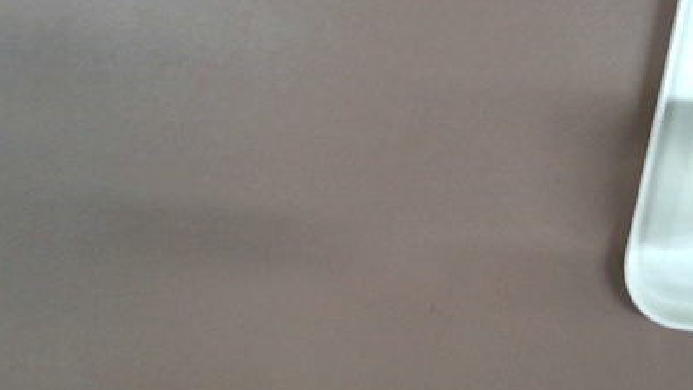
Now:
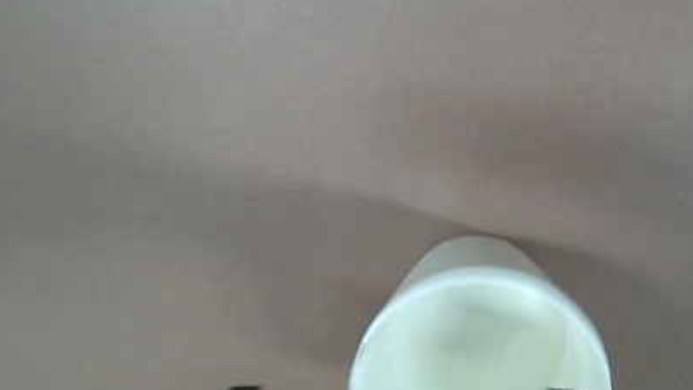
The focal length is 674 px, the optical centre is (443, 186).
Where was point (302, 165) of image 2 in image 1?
out of view
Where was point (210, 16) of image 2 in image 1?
out of view
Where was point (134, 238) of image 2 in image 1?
out of view
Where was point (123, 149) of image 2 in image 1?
out of view
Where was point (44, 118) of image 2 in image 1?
out of view
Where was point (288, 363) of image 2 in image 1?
out of view
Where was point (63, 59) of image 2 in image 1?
out of view
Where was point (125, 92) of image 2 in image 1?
out of view
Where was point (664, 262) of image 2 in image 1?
[167, 45]
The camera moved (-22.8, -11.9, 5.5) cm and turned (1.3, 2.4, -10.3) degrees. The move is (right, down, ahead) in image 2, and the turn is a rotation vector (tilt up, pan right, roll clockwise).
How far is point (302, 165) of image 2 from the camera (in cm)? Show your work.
In image 1: out of view, so can't triangulate
Estimated depth ~ 26.9 cm
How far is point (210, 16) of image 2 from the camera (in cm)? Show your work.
In image 1: out of view, so can't triangulate
Estimated depth ~ 25.9 cm
